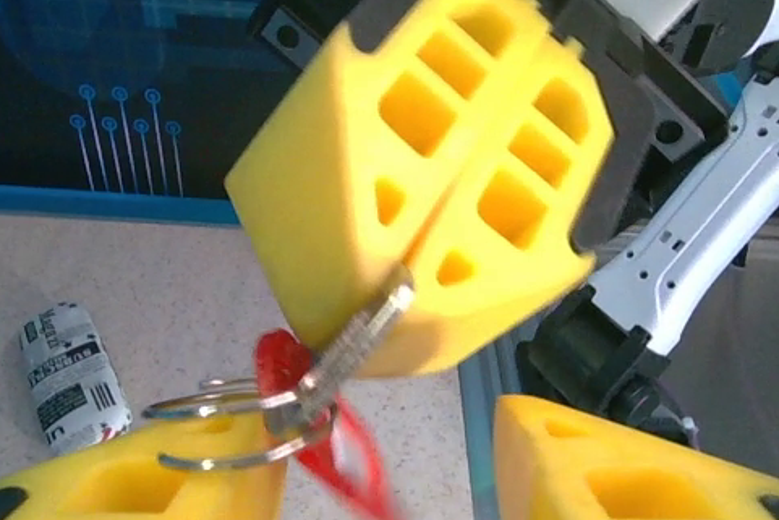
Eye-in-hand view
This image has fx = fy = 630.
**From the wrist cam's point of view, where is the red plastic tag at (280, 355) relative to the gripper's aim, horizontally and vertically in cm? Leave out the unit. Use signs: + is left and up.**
(+1.3, +2.1)

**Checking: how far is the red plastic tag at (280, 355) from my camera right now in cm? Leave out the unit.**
7.7

